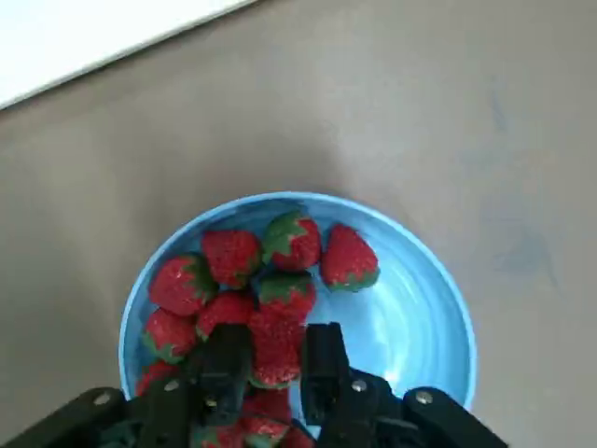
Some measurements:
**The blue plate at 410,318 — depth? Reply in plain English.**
The depth of the blue plate at 410,318 is 0.210 metres.

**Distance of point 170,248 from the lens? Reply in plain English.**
The scene depth at point 170,248 is 0.190 metres.

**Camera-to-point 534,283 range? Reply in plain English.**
By my estimate, point 534,283 is 0.210 metres from the camera.

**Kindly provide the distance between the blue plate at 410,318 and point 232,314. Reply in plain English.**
The distance from the blue plate at 410,318 to point 232,314 is 0.102 metres.

